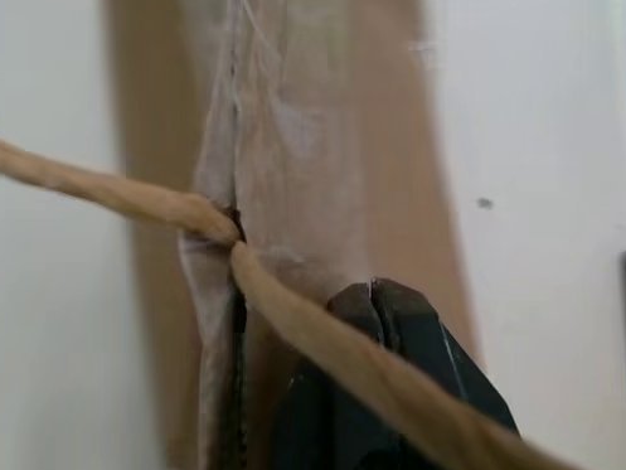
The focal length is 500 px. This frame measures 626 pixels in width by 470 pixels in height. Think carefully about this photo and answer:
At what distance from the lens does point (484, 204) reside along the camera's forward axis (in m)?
0.250

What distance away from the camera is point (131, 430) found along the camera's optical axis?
14.8 centimetres

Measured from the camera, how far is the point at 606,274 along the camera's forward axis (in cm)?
30.6

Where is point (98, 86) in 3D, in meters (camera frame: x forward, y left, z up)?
(0.160, 0.068, 0.047)

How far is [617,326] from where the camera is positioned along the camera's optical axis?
0.989 feet

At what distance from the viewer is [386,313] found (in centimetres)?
7.6

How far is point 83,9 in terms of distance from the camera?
0.166 meters

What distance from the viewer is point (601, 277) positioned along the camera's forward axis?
302 mm

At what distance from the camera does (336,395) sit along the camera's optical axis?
6.8 cm

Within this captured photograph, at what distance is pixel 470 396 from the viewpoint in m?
0.068
